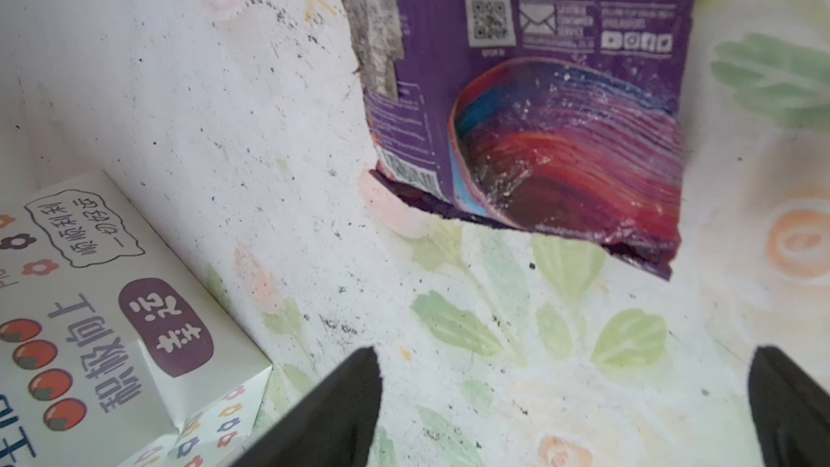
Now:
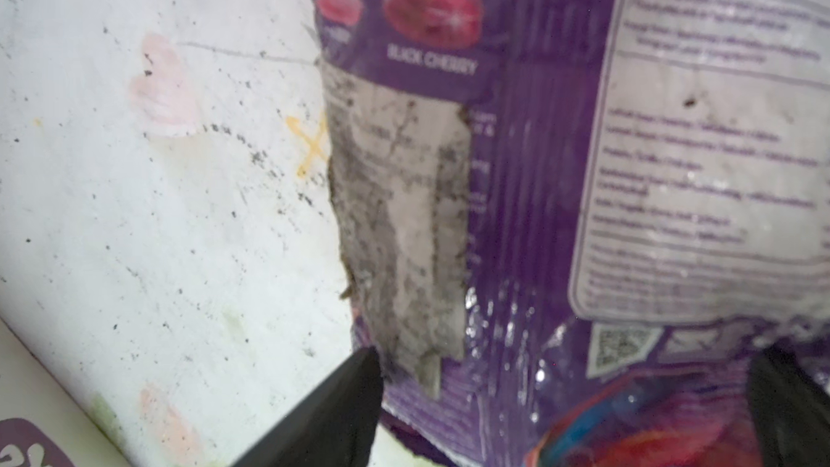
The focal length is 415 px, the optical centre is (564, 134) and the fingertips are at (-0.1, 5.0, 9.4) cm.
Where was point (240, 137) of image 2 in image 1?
[268, 3]
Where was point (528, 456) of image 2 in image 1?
[448, 121]
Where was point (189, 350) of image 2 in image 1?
[259, 201]
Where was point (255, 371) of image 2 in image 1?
[301, 203]
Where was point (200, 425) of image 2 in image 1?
[274, 268]
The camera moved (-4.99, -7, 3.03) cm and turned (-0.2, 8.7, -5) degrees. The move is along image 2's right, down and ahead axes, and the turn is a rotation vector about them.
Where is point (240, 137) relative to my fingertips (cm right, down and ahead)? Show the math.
Same point in image 1: (268, 3)
Lens distortion: small
With the camera's turn undone = (268, 3) rotated by (0.2, -8.7, 5) degrees = (175, -48)
Disparity in y = -48 - 137 = -185 px
Pixels from centre = -48 - 134 = -182 px
Depth = (focal length * move down - pixels from centre * move ahead) / disparity = (415 * (-7) - (-182) * 3.03) / (-185) = (-2905 - (-551.46)) / (-185) = -2353.54 / (-185) = 12.7 cm
Right of the camera = (x - centre x) * depth / focal length = (240 - 564) * 12.7 / 415 = -9.9 cm
Down from the camera = (y - centre y) * depth / focal length = (137 - 134) * 12.7 / 415 = 0.1 cm
Offset = (right, down, depth) - fingertips = (-9.9, 0.1, 12.7) - (-0.1, 5.0, 9.4) = (-9.8, -4.9, 3.3) cm
Between the fingers? no
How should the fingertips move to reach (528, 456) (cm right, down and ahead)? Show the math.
Same point in image 1: (448, 121)
Lens distortion: small
With the camera's turn undone = (448, 121) rotated by (0.2, -8.7, 5) degrees = (378, 105)
Disparity in y = 105 - 456 = -351 px
Pixels from centre = 105 - 134 = -29 px
Depth = (focal length * move down - pixels from centre * move ahead) / disparity = (415 * (-7) - (-29) * 3.03) / (-351) = (-2905 - (-87.87)) / (-351) = -2817.13 / (-351) = 8.0 cm
Right of the camera ≈ -0.7 cm
Down from the camera ≈ 5.8 cm
Offset = (right, down, depth) - fingertips = (-0.7, 5.8, 8.0) - (-0.1, 5.0, 9.4) = (-0.6, 0.8, -1.4) cm
Between the fingers? yes
